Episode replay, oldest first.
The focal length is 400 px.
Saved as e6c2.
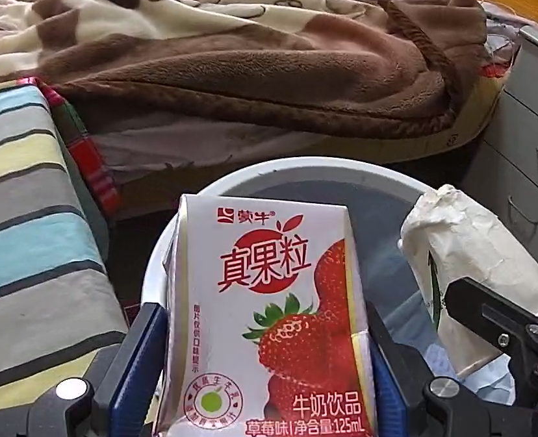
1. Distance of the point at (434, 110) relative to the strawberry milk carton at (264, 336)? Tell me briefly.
Around 64 cm, point to point.
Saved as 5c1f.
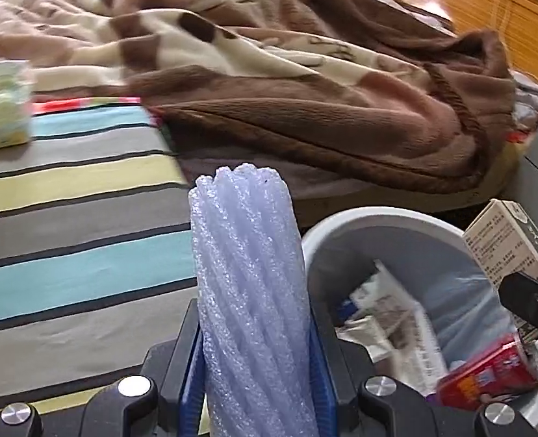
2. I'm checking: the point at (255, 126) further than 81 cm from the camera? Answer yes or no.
No.
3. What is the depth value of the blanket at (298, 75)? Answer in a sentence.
I'd say 71 cm.
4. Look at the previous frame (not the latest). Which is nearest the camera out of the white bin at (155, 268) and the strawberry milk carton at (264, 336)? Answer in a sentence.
The strawberry milk carton is closer.
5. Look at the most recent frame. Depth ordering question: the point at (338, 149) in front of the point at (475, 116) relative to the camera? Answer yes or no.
Yes.
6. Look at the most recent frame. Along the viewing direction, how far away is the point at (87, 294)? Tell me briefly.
Somewhere near 23 cm.
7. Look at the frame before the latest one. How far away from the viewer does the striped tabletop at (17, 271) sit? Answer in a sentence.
It's roughly 20 cm from the lens.
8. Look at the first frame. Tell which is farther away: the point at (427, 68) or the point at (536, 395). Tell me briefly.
Looks like the point at (427, 68).
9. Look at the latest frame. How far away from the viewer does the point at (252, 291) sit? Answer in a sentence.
Its depth is about 10 cm.
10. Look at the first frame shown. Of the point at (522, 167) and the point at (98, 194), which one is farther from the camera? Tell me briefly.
Farther: the point at (522, 167)
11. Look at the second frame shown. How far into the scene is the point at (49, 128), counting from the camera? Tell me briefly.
Approximately 35 cm.
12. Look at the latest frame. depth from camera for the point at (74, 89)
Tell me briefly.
Roughly 51 cm.
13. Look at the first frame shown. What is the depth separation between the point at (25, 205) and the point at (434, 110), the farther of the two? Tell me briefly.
Roughly 40 cm.
